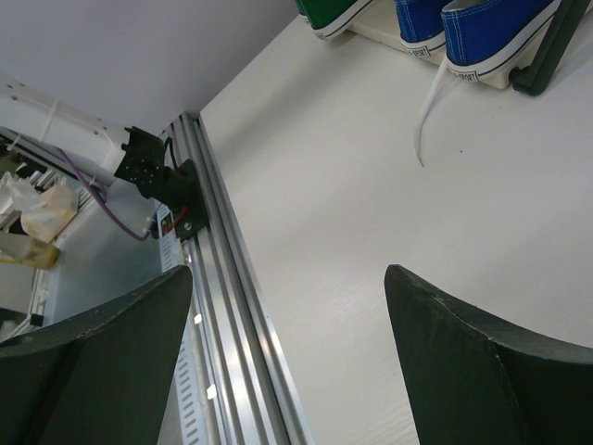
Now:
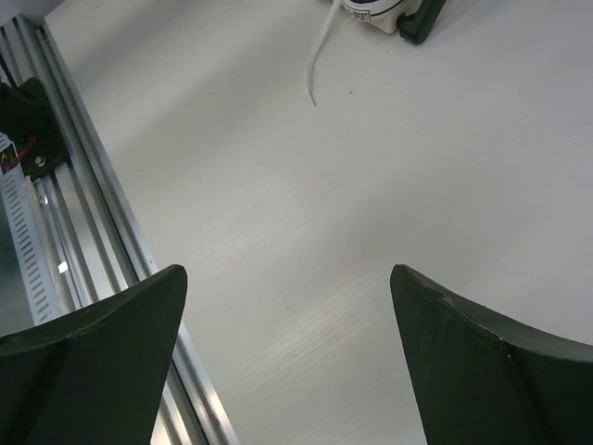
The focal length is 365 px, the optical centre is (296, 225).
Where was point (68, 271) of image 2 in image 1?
[201, 320]
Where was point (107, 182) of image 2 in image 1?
[235, 243]
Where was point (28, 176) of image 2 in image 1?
[178, 238]
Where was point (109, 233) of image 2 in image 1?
[235, 288]
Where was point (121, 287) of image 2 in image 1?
[242, 339]
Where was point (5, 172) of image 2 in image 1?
[163, 235]
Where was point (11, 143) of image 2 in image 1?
[170, 212]
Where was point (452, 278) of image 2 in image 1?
out of view
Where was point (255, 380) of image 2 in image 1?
out of view
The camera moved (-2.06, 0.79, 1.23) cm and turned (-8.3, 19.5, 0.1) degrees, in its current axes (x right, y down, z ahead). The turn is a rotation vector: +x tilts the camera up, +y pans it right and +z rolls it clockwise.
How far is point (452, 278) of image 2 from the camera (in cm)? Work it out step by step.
Match in image 1: out of view, so can't triangulate
Estimated depth ≈ 31.2 cm
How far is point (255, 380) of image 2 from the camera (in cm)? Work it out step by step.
Match in image 1: out of view, so can't triangulate
Estimated depth ≈ 33.4 cm
